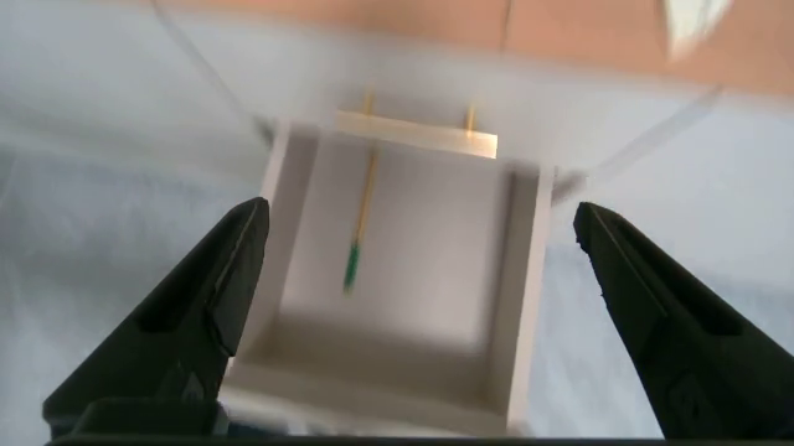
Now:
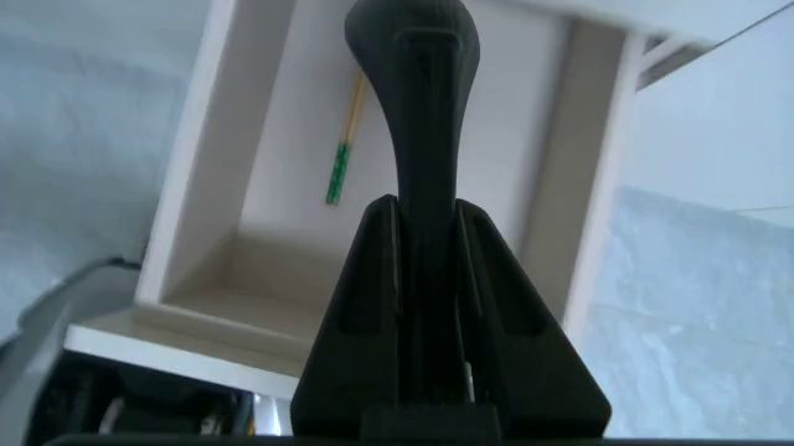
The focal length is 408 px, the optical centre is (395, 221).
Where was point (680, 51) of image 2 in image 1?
[572, 177]
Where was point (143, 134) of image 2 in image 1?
[194, 232]
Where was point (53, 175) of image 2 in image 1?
[122, 269]
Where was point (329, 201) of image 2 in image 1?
[345, 290]
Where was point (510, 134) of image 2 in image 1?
[478, 229]
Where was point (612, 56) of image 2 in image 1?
[534, 181]
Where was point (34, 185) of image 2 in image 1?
[106, 278]
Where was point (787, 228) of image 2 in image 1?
[748, 282]
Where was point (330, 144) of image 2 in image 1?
[345, 244]
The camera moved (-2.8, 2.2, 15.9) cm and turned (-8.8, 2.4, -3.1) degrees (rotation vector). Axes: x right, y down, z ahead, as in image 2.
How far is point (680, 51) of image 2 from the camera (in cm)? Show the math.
Same point in image 1: (572, 177)
Lens distortion: small
Corrected for the turn = (572, 177) rotated by (8.8, -2.4, 3.1) degrees = (560, 123)
Shift in x = 560 - 680 = -120 px
Pixels from centre = 560 - 395 = 165 px
Depth = (focal length * move right - pixels from centre * move ahead) / shift = (408 * (-2.8) - 165 * 15.9) / (-120) = (-1142.4 - 2623.5) / (-120) = -3765.9 / (-120) = 31.4 cm
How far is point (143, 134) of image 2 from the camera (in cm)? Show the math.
Same point in image 1: (194, 232)
Lens distortion: small
Corrected for the turn = (194, 232) rotated by (8.8, -2.4, 3.1) degrees = (172, 157)
Shift in x = 172 - 143 = 29 px
Pixels from centre = 172 - 395 = -223 px
Depth = (focal length * move right - pixels from centre * move ahead) / shift = (408 * (-2.8) - (-223) * 15.9) / 29 = (-1142.4 - (-3545.7)) / 29 = 2403.3 / 29 = 82.9 cm
